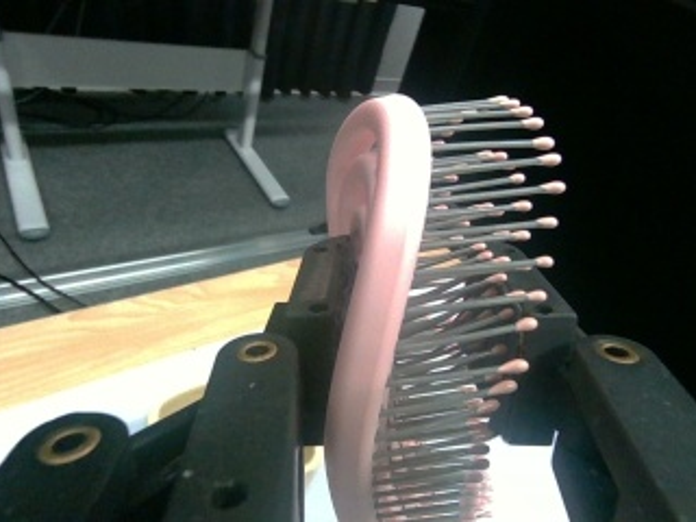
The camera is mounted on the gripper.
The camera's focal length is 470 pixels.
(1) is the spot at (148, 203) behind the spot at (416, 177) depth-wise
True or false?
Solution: True.
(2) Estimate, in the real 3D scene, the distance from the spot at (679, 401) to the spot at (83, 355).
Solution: 45.7 cm.
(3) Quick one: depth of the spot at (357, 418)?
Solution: 7.0 cm.
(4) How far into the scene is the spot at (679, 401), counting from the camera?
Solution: 5.9 cm.
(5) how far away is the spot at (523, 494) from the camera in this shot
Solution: 40.3 cm.
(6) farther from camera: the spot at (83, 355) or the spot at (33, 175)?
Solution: The spot at (33, 175).
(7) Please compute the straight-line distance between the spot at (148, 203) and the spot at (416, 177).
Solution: 158.4 cm.
